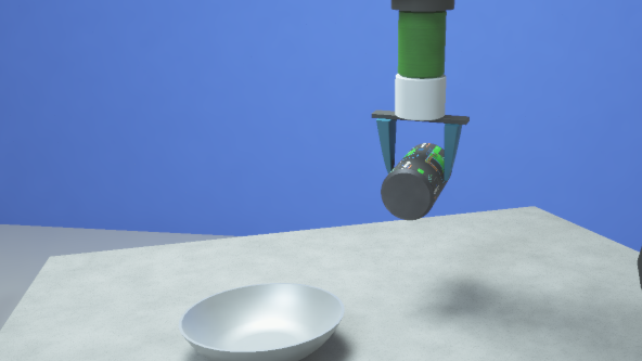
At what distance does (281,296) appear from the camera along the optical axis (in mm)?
760

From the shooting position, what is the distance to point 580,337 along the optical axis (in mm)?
676

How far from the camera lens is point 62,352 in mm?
717

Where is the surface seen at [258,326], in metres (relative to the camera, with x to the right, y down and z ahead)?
(-0.072, 0.171, 0.738)

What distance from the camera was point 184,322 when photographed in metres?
0.68

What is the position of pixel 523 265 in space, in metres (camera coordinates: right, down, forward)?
(0.302, 0.126, 0.908)

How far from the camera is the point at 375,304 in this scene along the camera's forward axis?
79.9 centimetres

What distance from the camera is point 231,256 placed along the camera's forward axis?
101.6 cm

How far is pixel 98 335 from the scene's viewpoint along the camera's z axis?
755 millimetres

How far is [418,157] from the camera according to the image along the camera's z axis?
76.3cm

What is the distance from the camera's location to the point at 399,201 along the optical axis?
737 mm
